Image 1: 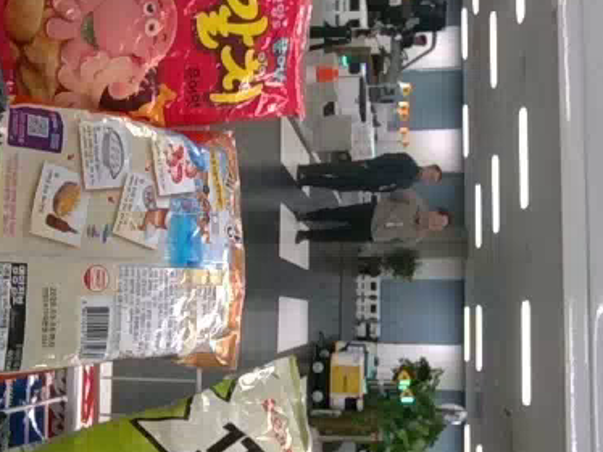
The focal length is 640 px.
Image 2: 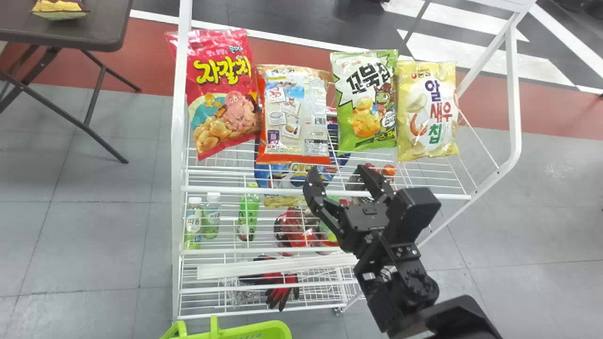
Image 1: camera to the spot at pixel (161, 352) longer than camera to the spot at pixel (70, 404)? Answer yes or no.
no

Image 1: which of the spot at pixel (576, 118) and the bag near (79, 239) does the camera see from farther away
spot at pixel (576, 118)

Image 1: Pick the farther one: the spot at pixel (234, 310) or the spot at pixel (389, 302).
spot at pixel (389, 302)

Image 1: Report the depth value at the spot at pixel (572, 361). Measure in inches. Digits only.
16.4

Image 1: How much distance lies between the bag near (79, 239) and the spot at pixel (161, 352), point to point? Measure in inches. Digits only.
3.5

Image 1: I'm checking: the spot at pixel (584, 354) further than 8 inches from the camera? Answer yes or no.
yes

